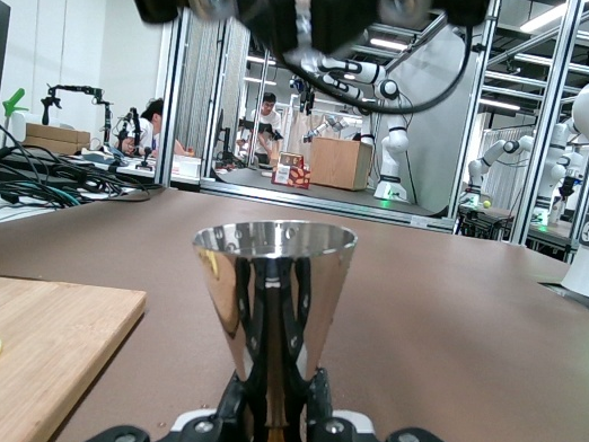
Query: Can you see a shiny metal cone-shaped jigger?
Result: Yes.
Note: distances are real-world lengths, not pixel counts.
Query: From the point at 545,432, how far is the point at 442,288? Answer in a sentence.
Result: That's roughly 0.390 metres.
